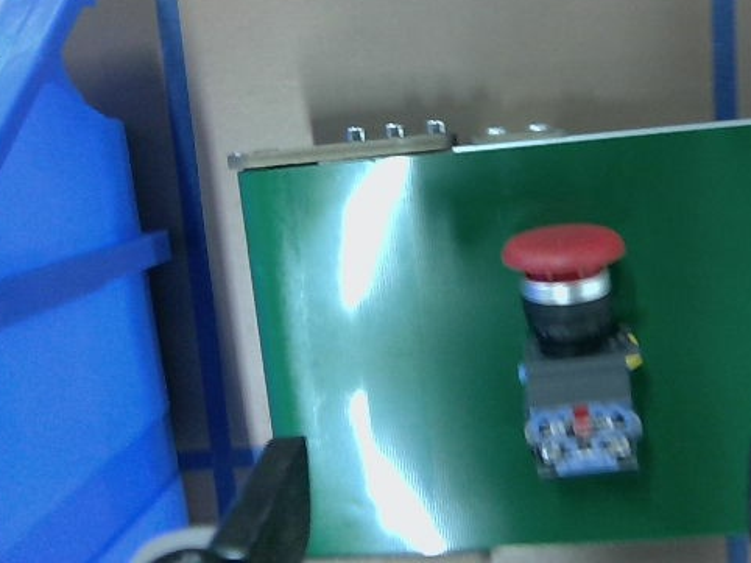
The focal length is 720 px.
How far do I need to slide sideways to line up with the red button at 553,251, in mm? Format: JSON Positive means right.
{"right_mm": 12}

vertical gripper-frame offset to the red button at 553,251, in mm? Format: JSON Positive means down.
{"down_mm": -27}

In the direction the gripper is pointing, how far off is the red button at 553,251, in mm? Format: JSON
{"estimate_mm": 87}

